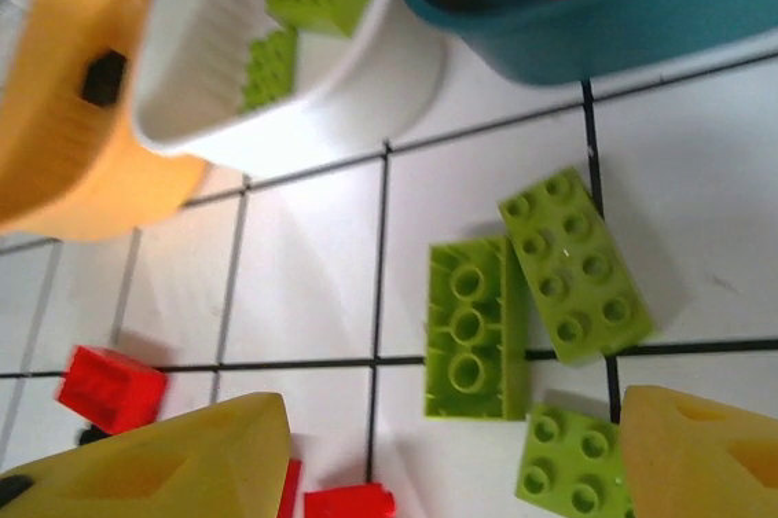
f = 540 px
### If the end effector should aim straight at the white plastic tray at column 367, row 85, what in-plane move is needed? (in inches) Count left and down as positive.
1.3, -0.9

### Robot, how far forward along the gripper's axis is the lime green lego at column 477, row 294 from your fingertips? (in inches)
3.7

### Is 7 inches more than the distance from the fingertips to the shallow orange plastic tray at column 50, row 177?
no

